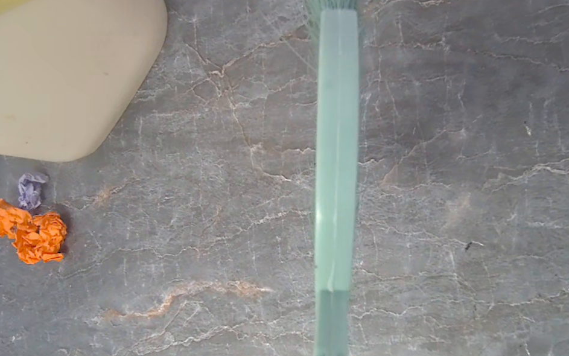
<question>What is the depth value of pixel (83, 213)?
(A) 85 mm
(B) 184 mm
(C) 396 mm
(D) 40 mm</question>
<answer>(C) 396 mm</answer>
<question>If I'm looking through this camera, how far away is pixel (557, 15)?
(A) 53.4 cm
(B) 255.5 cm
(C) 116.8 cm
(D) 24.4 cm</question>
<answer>(D) 24.4 cm</answer>
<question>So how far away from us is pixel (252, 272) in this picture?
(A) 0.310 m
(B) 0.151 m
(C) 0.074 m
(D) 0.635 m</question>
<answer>(A) 0.310 m</answer>
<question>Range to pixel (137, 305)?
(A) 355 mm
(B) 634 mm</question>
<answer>(A) 355 mm</answer>
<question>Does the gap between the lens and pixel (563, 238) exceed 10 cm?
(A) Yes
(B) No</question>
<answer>(A) Yes</answer>
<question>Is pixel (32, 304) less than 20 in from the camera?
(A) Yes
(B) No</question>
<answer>(A) Yes</answer>
